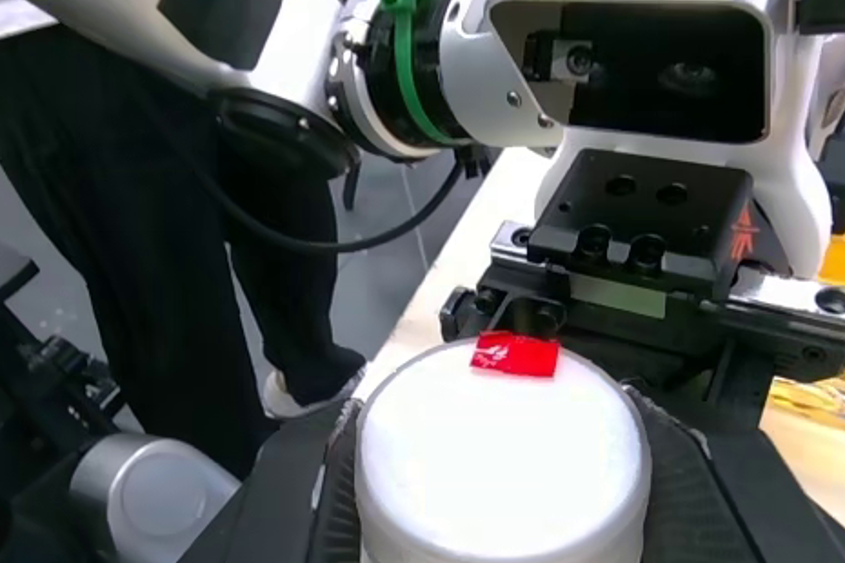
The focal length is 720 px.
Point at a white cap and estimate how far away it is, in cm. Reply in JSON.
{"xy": [504, 485], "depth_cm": 8.4}
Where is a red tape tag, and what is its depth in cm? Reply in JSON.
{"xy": [504, 353], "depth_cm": 10.1}
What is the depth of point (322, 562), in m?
0.068
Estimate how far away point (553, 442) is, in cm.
8.9
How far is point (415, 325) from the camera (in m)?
0.378
